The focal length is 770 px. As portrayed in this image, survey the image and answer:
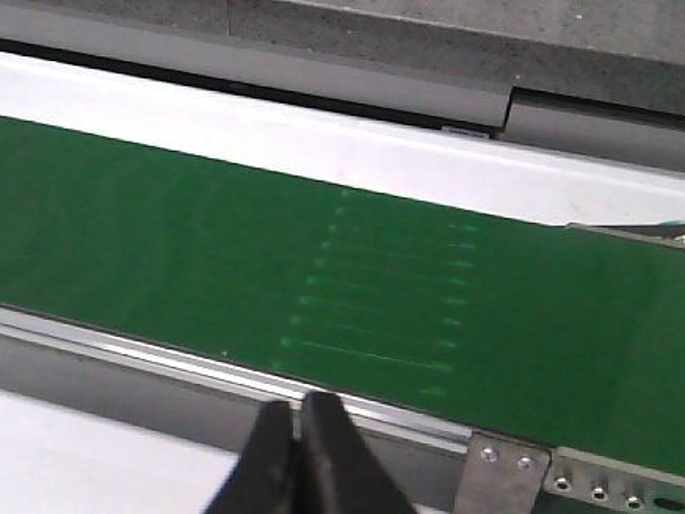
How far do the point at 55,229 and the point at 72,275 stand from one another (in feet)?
0.126

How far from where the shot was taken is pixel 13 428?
15.83 inches

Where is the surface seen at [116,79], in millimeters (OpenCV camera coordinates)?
(-201, -159, 677)

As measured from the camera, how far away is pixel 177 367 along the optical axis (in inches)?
14.42

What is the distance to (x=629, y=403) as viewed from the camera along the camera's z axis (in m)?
0.357

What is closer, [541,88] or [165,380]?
[165,380]

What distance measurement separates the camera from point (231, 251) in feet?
1.352

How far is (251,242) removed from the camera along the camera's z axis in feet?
1.373

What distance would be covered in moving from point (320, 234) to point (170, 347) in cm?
11.0

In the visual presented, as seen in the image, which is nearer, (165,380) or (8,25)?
(165,380)

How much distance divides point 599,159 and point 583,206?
6.5 cm

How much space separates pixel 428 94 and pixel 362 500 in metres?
0.565

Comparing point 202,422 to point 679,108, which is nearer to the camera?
point 202,422

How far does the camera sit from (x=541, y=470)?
0.344m

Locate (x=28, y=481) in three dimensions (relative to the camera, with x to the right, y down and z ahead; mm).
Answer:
(-157, 112, 380)

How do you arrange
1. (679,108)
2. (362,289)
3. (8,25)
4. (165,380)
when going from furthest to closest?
(8,25) → (679,108) → (362,289) → (165,380)

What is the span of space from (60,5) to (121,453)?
40.1 centimetres

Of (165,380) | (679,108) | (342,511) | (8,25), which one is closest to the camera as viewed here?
(342,511)

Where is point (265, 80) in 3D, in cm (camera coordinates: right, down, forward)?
(-6.4, -14.8, 64.3)

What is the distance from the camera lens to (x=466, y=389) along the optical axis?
1.169 ft

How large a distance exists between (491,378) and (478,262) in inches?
3.08

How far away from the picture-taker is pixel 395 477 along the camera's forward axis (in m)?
0.388

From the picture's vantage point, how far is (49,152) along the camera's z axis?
46.4 centimetres
